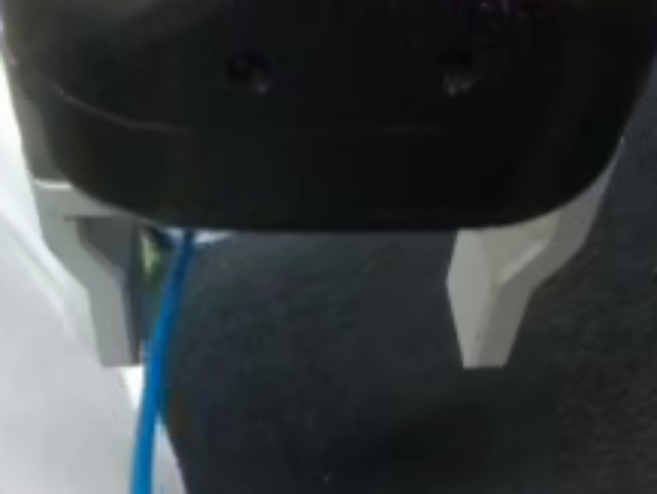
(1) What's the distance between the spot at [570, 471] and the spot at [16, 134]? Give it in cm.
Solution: 48.1
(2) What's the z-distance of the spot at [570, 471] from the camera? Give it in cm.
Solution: 65.4
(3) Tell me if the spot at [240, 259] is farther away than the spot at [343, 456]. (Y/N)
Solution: Y.
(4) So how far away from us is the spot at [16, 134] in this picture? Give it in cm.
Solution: 70.7
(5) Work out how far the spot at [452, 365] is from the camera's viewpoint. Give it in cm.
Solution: 72.0
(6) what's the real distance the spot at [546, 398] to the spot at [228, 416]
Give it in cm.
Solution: 25.1
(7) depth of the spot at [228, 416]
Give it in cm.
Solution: 75.3
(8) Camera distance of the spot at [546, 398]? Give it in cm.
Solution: 68.8
